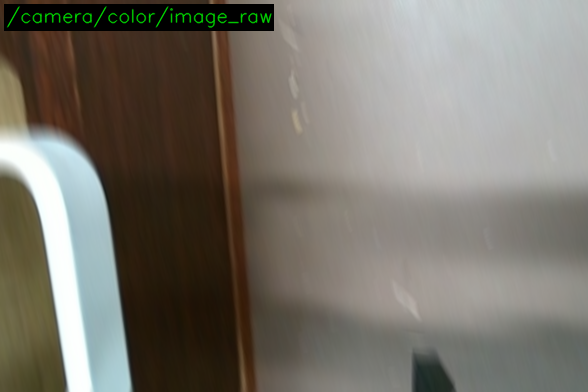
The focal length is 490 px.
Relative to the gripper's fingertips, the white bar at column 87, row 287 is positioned four centimetres to the left, four centimetres up and five centimetres back.
